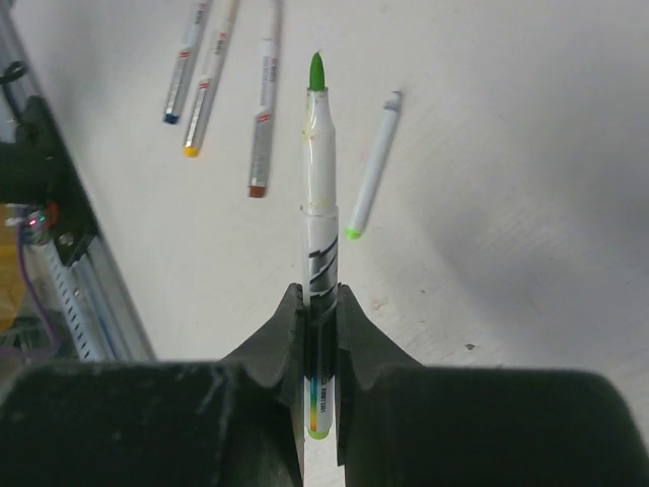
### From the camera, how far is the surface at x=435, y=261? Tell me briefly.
0.20m.

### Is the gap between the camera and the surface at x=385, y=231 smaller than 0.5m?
yes

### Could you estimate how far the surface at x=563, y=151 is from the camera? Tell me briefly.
Roughly 0.17m.

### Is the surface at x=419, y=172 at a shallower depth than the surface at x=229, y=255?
yes

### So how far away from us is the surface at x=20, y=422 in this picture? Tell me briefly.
0.03m.

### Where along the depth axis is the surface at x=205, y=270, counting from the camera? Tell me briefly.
That's 0.30m.

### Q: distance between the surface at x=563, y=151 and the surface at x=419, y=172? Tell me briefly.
I get 0.07m.

